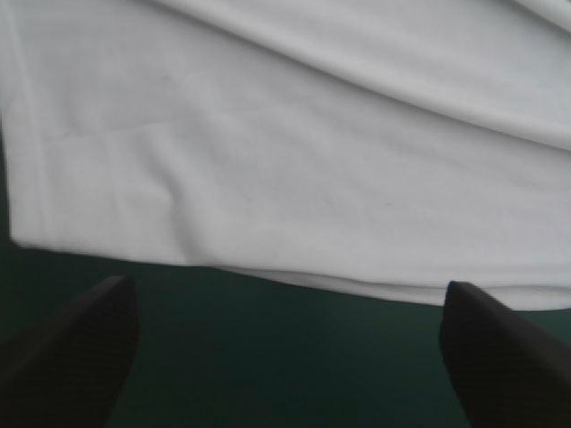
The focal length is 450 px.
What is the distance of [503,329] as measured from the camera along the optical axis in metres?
0.094

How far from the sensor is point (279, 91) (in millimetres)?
267

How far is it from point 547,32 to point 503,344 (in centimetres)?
24.4

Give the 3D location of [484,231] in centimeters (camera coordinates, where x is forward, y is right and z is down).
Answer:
(27.7, 12.2, 1.1)

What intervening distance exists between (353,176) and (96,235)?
15.8 cm

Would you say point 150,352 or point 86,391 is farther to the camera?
point 150,352

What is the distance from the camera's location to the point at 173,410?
0.283 metres

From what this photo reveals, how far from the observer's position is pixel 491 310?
0.334 ft

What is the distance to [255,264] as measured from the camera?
0.273m

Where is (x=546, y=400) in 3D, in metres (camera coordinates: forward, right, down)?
(0.079, 0.045, 0.032)

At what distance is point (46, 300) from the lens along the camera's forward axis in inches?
10.90

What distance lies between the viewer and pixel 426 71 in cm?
26.8

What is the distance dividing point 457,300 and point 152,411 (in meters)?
0.233

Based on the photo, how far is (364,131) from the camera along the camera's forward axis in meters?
0.270

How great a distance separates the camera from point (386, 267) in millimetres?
278

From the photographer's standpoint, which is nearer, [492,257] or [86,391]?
[86,391]

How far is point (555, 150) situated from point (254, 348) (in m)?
0.220

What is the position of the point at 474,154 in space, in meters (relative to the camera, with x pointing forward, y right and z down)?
(0.272, 0.115, -0.036)

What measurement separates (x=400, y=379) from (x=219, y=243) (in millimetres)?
141

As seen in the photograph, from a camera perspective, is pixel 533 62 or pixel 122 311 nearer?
pixel 122 311

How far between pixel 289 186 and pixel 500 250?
135mm
